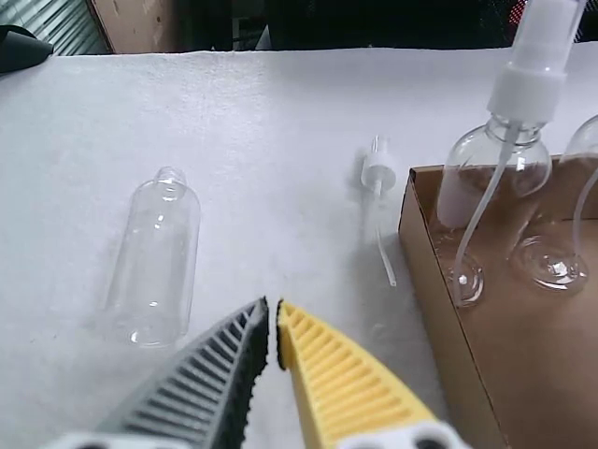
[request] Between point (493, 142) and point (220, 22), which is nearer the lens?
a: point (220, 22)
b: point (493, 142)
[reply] b
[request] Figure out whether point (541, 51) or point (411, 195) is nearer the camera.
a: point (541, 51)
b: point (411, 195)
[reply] a
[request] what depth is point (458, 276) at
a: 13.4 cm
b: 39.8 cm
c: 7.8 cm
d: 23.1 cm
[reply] d
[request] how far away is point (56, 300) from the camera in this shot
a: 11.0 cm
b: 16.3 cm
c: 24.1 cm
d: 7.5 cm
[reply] c
